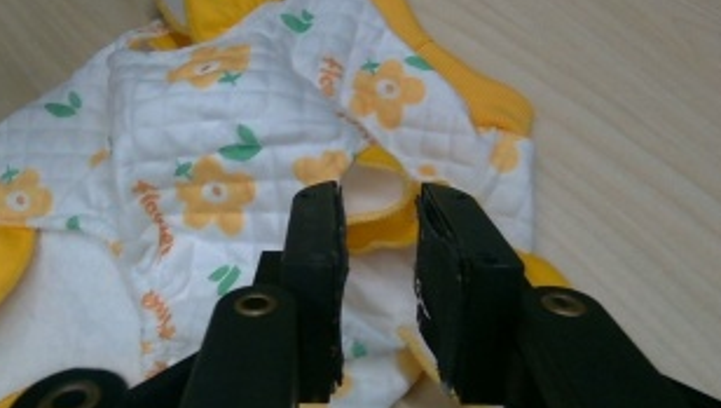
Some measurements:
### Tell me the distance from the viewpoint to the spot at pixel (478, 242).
7.9 centimeters

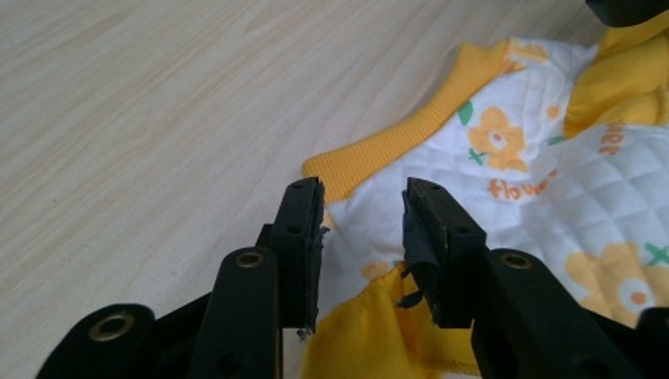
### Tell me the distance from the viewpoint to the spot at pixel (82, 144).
15.4 centimeters

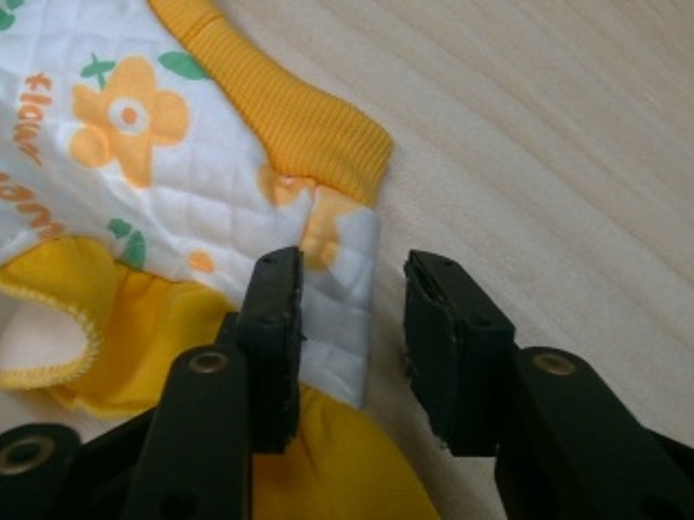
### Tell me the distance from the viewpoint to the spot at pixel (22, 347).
7.9 centimeters

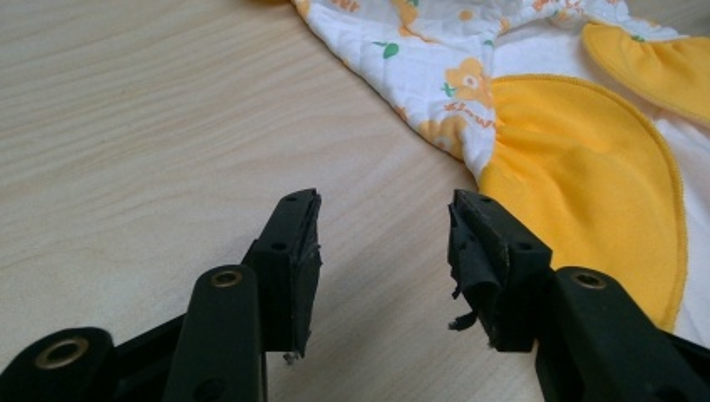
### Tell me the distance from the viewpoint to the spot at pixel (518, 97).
17.3 centimeters

